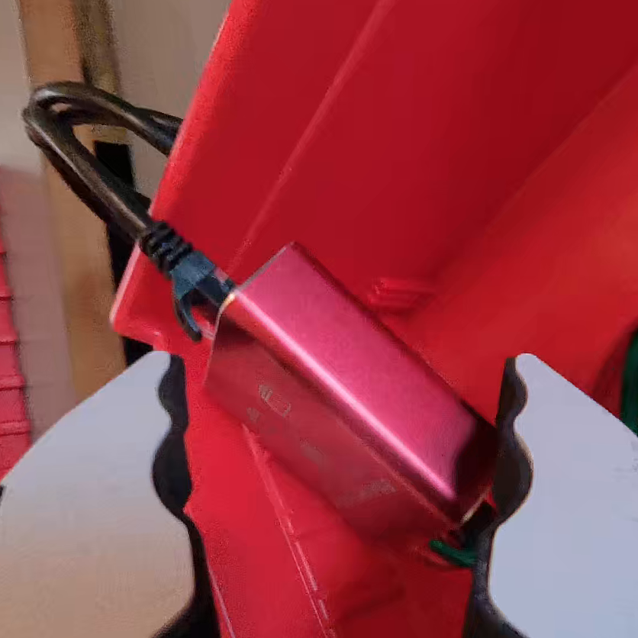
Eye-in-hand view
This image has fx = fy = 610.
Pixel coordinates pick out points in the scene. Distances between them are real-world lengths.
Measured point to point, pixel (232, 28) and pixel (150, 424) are 7.6 centimetres apart.
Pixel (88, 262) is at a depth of 37.8 centimetres.
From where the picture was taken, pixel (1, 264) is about 45.8 centimetres away.
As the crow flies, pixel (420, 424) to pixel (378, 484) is 1.7 centimetres.
